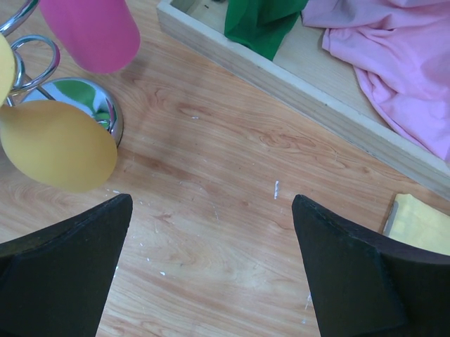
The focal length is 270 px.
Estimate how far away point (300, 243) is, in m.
0.138
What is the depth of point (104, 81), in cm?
41.0
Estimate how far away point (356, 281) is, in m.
0.082
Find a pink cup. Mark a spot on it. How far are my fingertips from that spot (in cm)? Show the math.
Where the fingertips would meet: at (211, 202), depth ≈ 14.9 cm
Pink cup: at (97, 31), depth ≈ 25.6 cm
Forward = object depth - fingertip depth = 25.6 - 14.9 = 10.7 cm
Right of the fingertips ≈ -11.2 cm
Down from the fingertips ≈ -14.8 cm
Straight-line distance = √(forward² + right² + down²) = √(10.7² + (-11.2)² + (-14.8)²) = 21.4 cm
